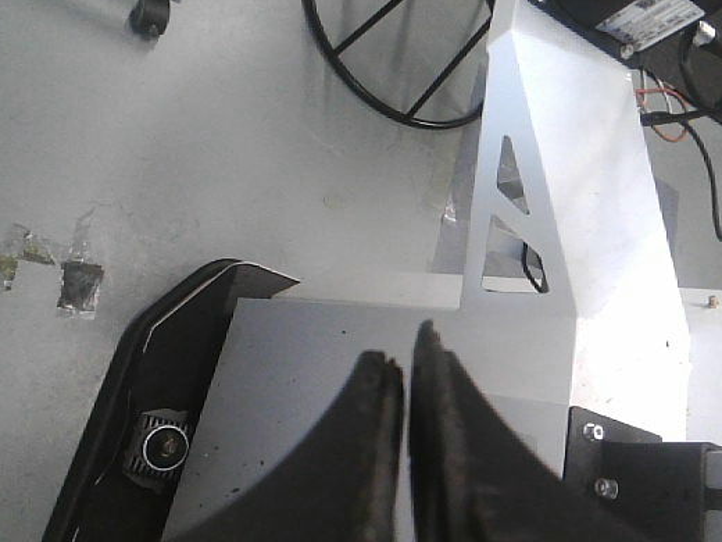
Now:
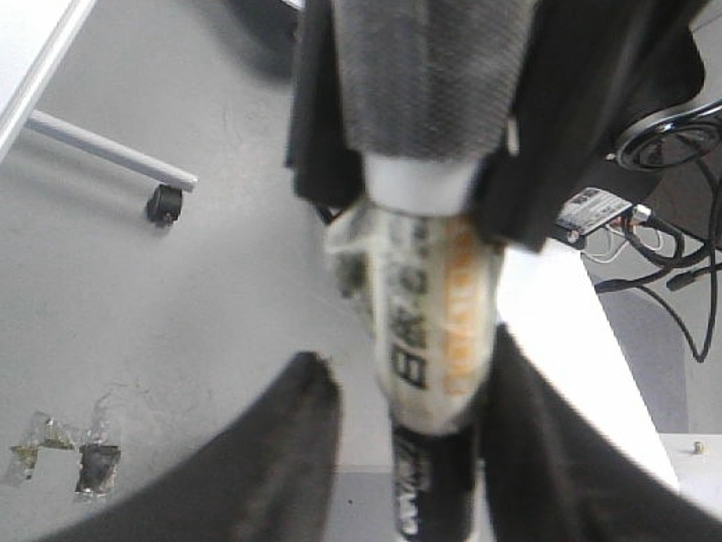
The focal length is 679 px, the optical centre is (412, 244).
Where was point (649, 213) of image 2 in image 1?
[713, 34]
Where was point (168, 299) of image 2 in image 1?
[154, 120]
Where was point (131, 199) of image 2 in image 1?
[113, 5]
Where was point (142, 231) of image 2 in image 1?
[124, 43]
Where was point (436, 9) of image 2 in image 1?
moved
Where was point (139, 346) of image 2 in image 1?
[123, 167]
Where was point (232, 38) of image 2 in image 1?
out of view
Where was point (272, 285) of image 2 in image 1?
[265, 117]
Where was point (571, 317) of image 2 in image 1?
[607, 146]
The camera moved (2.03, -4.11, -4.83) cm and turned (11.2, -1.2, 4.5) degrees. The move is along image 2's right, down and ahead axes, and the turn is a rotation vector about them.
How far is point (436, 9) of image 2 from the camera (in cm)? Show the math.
Match in image 1: it moved, so can't triangulate
Estimated depth ≈ 7.4 cm
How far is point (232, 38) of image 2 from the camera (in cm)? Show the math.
Match in image 1: out of view, so can't triangulate
Estimated depth ≈ 138.9 cm
